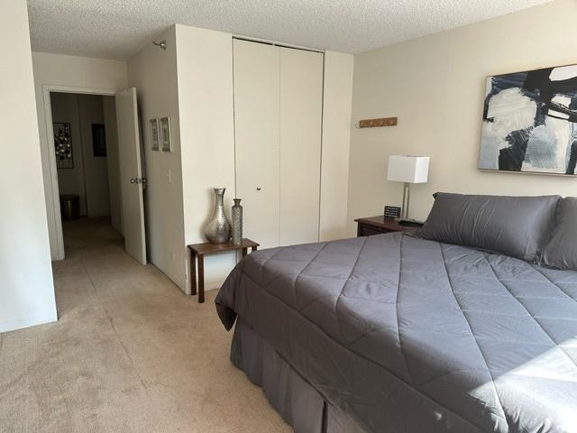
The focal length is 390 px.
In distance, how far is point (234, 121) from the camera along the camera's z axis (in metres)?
3.75

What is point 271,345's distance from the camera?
2111 mm

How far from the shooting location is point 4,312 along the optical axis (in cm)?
292

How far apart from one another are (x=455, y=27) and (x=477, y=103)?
0.68 metres

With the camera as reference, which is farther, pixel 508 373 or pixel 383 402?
pixel 383 402

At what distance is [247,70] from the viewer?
3.74 metres

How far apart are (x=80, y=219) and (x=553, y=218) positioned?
7.39 m

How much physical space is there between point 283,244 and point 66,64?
3.25 meters

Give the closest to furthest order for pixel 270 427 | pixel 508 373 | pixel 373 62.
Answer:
pixel 508 373 → pixel 270 427 → pixel 373 62

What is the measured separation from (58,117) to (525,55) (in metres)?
7.30

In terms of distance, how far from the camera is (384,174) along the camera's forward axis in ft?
13.5

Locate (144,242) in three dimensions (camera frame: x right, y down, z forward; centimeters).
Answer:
(-169, 30, 454)

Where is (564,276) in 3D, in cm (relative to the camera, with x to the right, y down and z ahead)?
(145, 31, 203)

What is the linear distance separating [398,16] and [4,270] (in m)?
3.58

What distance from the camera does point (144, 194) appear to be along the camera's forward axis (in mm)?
4613

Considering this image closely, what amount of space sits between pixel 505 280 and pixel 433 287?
1.45 ft

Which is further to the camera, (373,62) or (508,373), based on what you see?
(373,62)

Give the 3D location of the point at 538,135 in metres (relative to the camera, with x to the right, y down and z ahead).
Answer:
(1.79, -0.58, 2.77)

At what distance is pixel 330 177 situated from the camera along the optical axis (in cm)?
448

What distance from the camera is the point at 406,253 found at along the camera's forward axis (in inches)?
96.2

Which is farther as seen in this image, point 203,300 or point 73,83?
point 73,83

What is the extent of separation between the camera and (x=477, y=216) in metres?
2.58

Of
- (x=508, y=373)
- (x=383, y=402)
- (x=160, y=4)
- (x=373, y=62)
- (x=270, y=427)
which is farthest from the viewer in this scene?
(x=373, y=62)
